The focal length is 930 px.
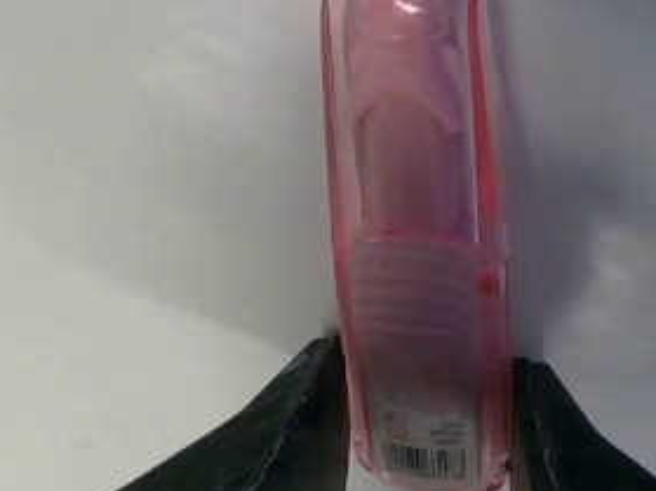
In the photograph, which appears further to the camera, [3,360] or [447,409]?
[3,360]

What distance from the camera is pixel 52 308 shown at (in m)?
0.154

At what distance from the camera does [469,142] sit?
4.84 inches

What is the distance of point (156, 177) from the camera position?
0.139m

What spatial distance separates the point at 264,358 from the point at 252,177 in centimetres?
3.3

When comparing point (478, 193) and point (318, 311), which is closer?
point (478, 193)

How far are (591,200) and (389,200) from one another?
1.19 inches

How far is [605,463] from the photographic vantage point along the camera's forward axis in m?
0.093

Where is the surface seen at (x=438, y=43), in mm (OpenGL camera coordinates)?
(14, 26, -117)

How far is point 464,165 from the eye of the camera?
0.124 metres

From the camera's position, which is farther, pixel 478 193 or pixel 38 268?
pixel 38 268

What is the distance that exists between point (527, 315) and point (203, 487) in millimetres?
69

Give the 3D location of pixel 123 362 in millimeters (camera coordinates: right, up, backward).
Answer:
(-33, -19, -158)

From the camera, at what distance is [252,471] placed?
94 millimetres

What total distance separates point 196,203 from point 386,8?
4.3 cm

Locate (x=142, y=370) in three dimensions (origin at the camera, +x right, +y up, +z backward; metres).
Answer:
(-0.030, -0.021, -0.158)

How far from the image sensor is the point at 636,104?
123 millimetres

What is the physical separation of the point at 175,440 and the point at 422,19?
88mm

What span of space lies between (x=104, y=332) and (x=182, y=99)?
0.144 ft

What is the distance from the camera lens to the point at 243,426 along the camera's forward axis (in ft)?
0.361

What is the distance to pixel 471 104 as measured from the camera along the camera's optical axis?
0.399 ft
